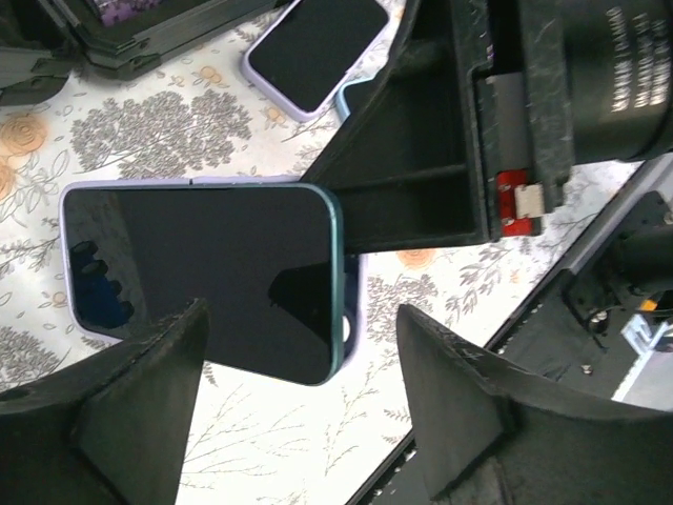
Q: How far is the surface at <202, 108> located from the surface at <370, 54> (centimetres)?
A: 17.0 cm
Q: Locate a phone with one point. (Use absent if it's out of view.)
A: <203, 274>
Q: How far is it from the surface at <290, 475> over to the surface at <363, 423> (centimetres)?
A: 6.7 cm
